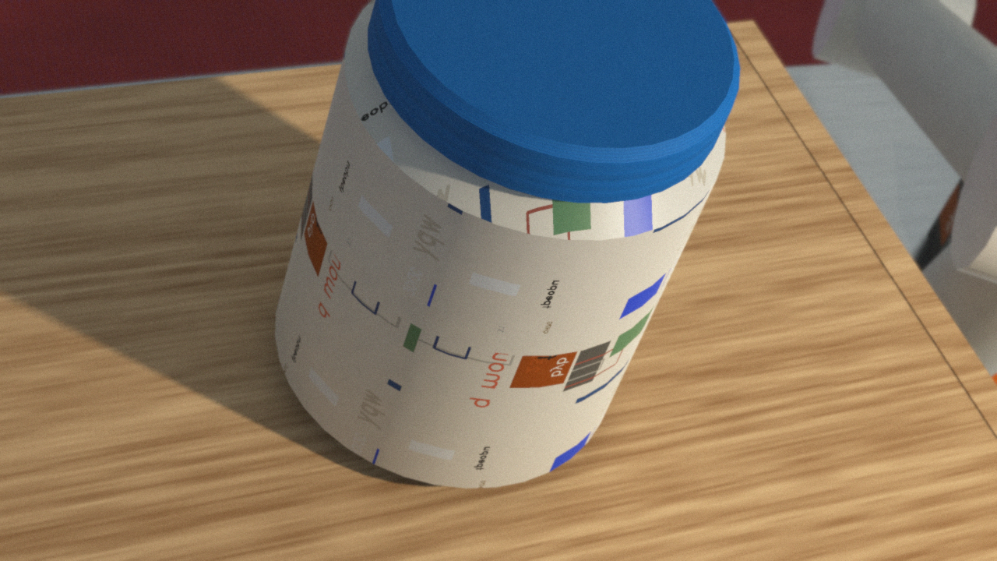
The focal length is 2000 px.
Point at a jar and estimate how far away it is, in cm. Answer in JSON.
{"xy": [498, 224], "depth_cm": 37.9}
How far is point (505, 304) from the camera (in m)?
0.395
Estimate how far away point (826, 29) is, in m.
1.141
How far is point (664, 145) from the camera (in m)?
0.377
